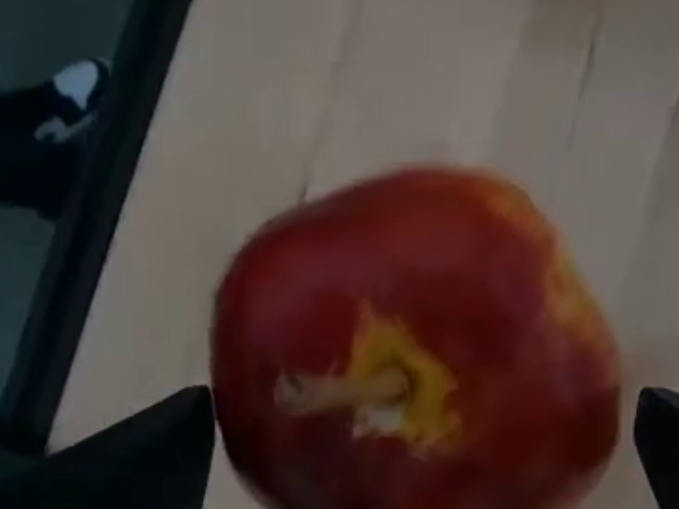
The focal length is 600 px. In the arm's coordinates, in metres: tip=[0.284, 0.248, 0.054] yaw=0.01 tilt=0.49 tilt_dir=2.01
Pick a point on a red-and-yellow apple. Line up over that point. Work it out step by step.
Red-and-yellow apple: at (411, 365)
Going straight down, the gripper lands at: (432, 412)
Gap right in the picture ≈ -0.001 m
Gap up in the picture ≈ 0.009 m
Picture right, in the arm's axes = (cos(yaw), sin(yaw)) = (cos(0.01), sin(0.01)) = (1.000, 0.010)
Picture up, in the arm's axes = (-sin(yaw), cos(yaw)) = (-0.010, 1.000)
Move = gap right × picture right + gap up × picture up = -0.001 × (1.000, 0.010) + 0.009 × (-0.010, 1.000) = (-0.001, 0.009) m
Goal = tip + move = (0.284, 0.248) + (-0.001, 0.009) = (0.283, 0.257) m
Distance to move = √((-0.001)² + 0.009²) = 0.009 m
Lined up before the move (within 0.02 m)? 0.009 < 0.02, so yes
